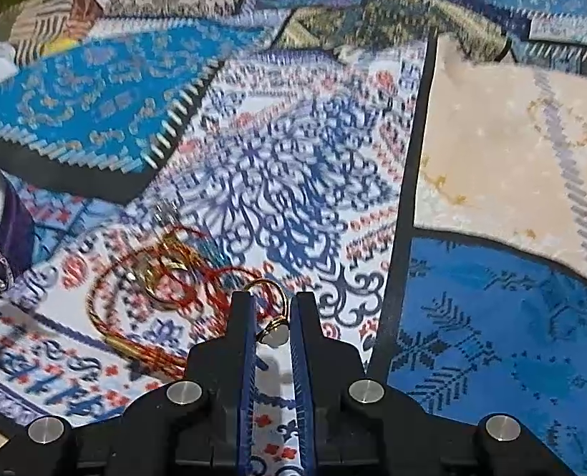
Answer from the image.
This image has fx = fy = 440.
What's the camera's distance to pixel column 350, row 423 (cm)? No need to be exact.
Depth: 8 centimetres.
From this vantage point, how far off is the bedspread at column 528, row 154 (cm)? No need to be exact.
The camera is 24 centimetres from the bedspread at column 528, row 154.
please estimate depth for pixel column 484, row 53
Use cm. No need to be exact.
35 centimetres or so.
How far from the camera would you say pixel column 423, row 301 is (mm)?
Estimated at 160 millimetres.
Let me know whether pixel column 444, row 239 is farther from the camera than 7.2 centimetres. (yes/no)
Yes
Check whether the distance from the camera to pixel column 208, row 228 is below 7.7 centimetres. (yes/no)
No
